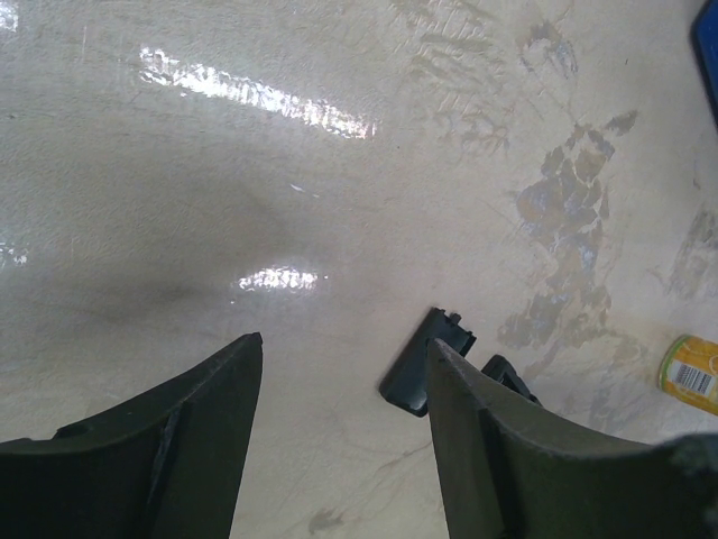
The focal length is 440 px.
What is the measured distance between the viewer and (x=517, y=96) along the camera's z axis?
0.732 feet

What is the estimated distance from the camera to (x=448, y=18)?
0.188 meters

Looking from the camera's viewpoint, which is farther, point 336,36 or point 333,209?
point 333,209

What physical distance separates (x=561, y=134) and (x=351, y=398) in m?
0.189

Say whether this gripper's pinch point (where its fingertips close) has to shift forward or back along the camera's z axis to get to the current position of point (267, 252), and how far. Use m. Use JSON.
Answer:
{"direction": "forward", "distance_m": 0.030}

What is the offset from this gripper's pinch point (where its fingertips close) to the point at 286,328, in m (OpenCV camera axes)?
(-0.027, 0.000, 0.045)

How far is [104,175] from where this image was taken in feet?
0.461

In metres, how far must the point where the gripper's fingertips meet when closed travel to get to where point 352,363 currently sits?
0.074

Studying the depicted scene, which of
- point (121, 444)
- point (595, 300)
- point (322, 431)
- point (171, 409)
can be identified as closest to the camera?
point (121, 444)

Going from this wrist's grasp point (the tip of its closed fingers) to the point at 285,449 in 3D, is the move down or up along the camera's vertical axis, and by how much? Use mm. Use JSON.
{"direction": "down", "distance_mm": 62}

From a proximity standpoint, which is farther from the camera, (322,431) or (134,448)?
(322,431)

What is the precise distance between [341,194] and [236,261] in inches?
2.05

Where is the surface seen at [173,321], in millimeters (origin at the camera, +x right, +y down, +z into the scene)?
(-74, 19, 166)

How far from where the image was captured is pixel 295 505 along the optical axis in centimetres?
22.9

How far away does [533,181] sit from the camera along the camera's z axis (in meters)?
0.249

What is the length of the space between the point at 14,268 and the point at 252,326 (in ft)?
0.272

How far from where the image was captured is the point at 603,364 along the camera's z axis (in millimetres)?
363

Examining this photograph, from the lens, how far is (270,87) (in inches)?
6.26

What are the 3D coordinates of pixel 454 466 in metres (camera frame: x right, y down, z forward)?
(0.021, 0.045, 0.101)

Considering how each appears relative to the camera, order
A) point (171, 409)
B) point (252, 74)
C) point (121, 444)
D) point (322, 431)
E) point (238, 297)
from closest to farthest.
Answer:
point (121, 444) < point (171, 409) < point (252, 74) < point (238, 297) < point (322, 431)

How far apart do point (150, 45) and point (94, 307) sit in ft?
0.291

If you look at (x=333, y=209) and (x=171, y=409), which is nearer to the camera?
(x=171, y=409)

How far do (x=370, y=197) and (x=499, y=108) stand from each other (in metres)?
0.085

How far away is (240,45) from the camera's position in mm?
150

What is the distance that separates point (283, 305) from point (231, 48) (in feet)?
0.328

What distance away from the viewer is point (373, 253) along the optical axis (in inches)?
8.10

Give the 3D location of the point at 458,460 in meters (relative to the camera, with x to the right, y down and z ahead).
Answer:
(0.021, 0.042, 0.098)
